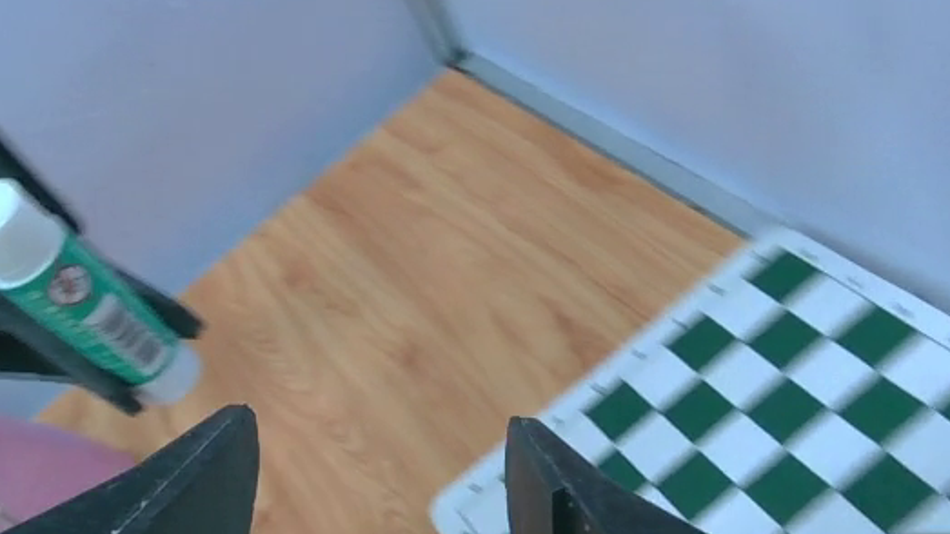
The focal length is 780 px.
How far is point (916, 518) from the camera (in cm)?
42.3
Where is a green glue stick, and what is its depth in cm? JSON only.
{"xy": [35, 262], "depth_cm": 16.6}
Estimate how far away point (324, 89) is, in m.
0.868
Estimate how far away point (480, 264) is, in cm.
67.5
